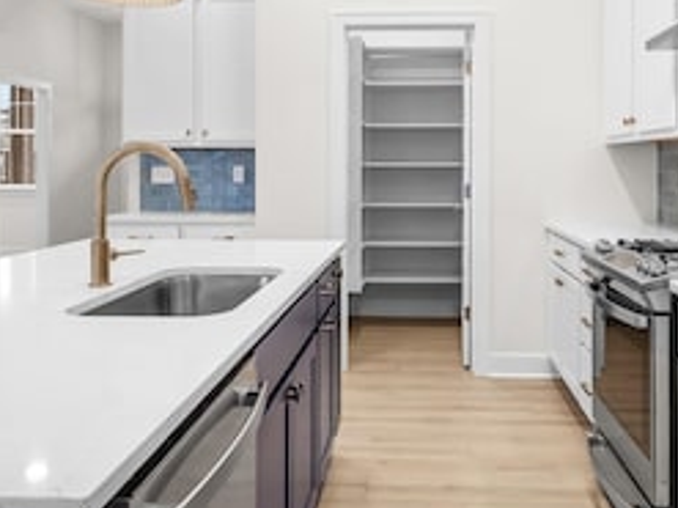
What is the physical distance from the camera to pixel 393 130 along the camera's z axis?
6.25 metres

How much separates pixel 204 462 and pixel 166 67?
509cm

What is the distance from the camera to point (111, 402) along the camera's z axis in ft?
3.63

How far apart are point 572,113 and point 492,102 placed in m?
0.46

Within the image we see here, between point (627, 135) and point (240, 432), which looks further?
point (627, 135)

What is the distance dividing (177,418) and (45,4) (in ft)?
26.9

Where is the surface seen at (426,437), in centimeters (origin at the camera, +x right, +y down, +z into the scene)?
(41, 81, 362)

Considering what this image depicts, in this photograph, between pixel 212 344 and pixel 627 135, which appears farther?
pixel 627 135

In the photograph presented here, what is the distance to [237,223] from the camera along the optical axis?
216 inches

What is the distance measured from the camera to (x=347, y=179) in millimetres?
4593

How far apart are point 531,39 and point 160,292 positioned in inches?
112

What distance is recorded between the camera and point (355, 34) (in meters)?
4.50

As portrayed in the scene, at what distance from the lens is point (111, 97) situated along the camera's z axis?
31.2 ft

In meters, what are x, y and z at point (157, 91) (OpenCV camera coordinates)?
(-1.35, -1.24, 5.85)

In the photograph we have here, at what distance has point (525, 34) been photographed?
4.33m

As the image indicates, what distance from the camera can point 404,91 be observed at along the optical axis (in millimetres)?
6192

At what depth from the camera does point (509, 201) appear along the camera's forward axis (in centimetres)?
447

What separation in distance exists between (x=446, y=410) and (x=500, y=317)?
2.64 feet

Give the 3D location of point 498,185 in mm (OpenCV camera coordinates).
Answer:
(937, -415, 4459)

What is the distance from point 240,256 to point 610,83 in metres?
2.41
